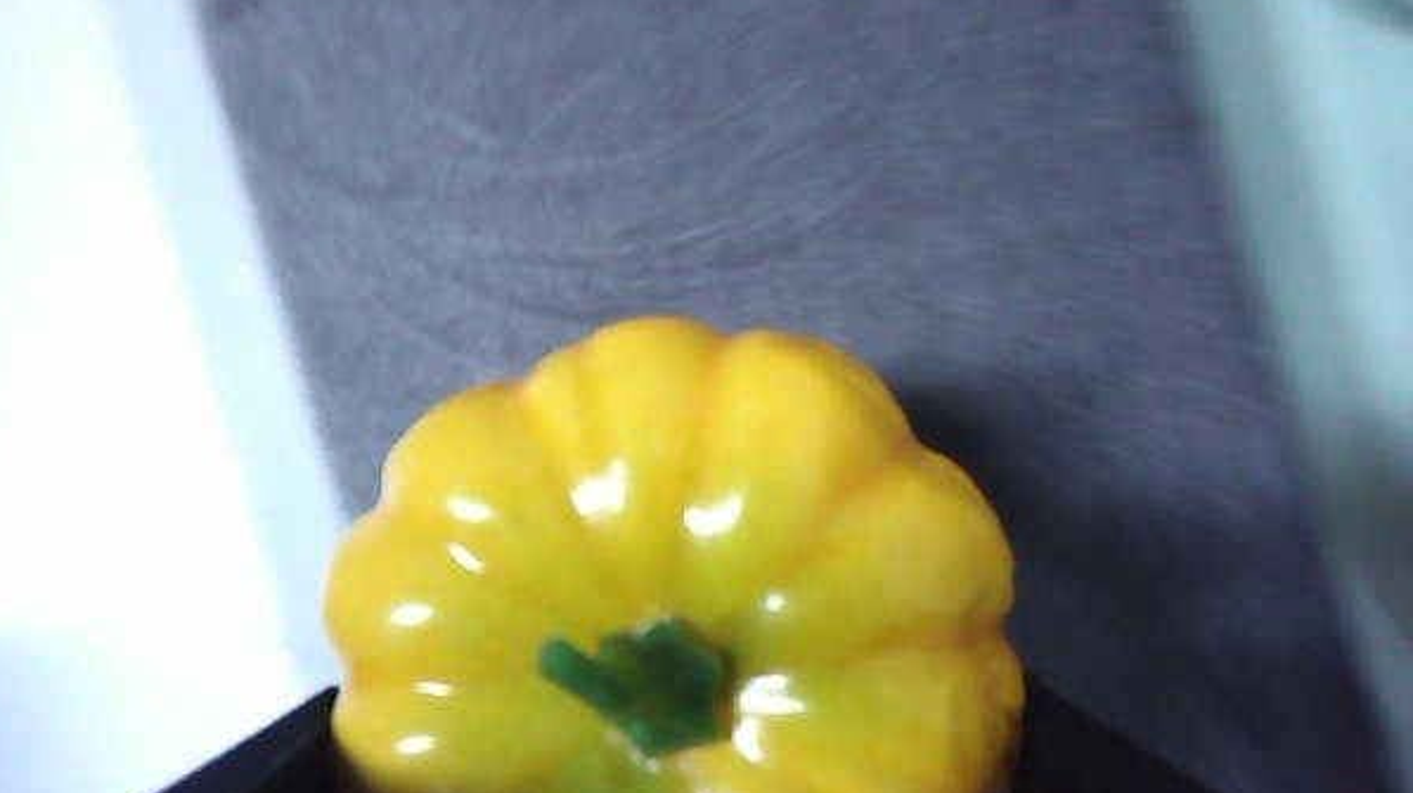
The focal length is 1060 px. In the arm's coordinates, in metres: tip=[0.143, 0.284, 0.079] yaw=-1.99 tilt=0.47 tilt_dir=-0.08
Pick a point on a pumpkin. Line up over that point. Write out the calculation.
Pumpkin: at (668, 666)
Where the gripper would land: (683, 719)
Error right in the picture ≈ 0.003 m
Error up in the picture ≈ 0.010 m
Picture right, in the arm's axes = (cos(yaw), sin(yaw)) = (cos(-1.99), sin(-1.99)) = (-0.407, -0.913)
Picture up, in the arm's axes = (-sin(yaw), cos(yaw)) = (0.913, -0.407)
Move = error right × picture right + error up × picture up = 0.003 × (-0.407, -0.913) + 0.010 × (0.913, -0.407) = (0.008, -0.007) m
Target = tip + move = (0.143, 0.284) + (0.008, -0.007) = (0.151, 0.277) m
Length of the move = √(0.008² + (-0.007)²) = 0.011 m
Lined up to begin with (within 0.02 m)? 0.011 < 0.02, so yes
